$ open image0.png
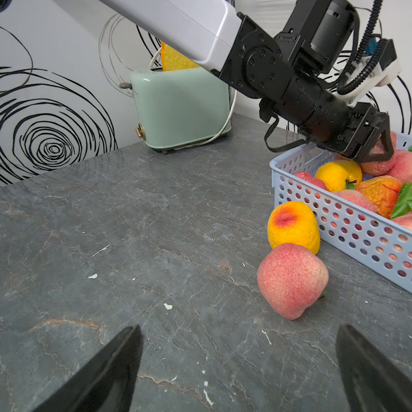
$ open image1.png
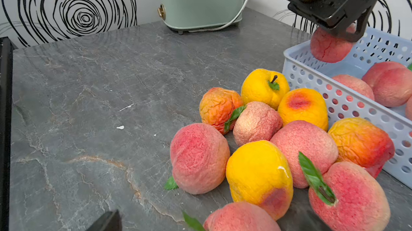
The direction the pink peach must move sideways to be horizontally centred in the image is left.
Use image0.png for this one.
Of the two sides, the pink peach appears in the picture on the right.
